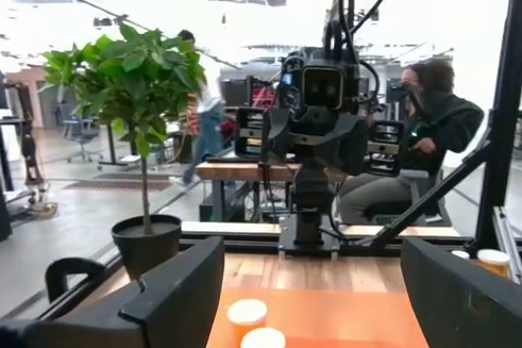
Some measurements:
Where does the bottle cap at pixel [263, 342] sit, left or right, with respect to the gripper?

I'd say left.

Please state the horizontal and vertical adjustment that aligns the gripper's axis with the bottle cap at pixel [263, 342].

It's 1.5 in to the left and 8.5 in down.

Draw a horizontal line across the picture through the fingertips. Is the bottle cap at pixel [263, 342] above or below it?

In the picture, the bottle cap at pixel [263, 342] is below the fingertips.

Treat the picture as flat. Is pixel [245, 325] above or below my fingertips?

In the picture, pixel [245, 325] is below the fingertips.

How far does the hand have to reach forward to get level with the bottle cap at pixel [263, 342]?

Roughly 7.5 in.

